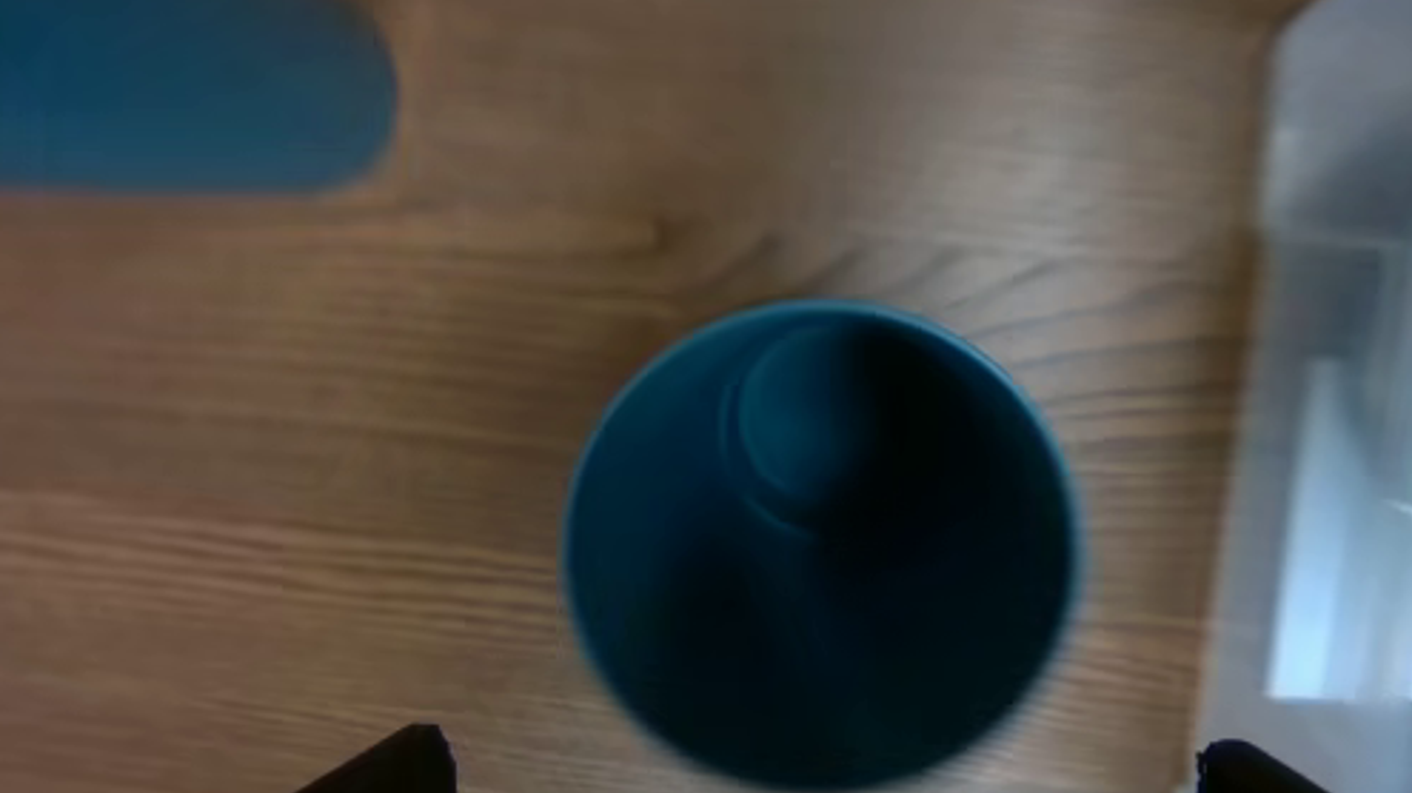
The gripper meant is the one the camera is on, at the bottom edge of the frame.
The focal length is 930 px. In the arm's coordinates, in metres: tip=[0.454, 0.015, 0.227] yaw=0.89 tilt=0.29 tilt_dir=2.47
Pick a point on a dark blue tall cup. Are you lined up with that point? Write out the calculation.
Dark blue tall cup: pixel (820, 517)
Where the gripper would land: (832, 446)
Gap right in the picture ≈ -0.004 m
Gap up in the picture ≈ -0.024 m
Picture right, in the arm's axes = (cos(yaw), sin(yaw)) = (cos(0.89), sin(0.89)) = (0.629, 0.777)
Picture up, in the arm's axes = (-sin(yaw), cos(yaw)) = (-0.777, 0.629)
Move = gap right * picture right + gap up * picture up = -0.004 * (0.629, 0.777) + (-0.024) * (-0.777, 0.629) = (0.016, -0.018) m
Goal = tip + move = (0.454, 0.015) + (0.016, -0.018) = (0.470, -0.003) m
Length of the move = sqrt(0.016^2 + (-0.018)^2) = 0.024 m
Lined up (within 0.02 m)? 0.024 >= 0.02, so no
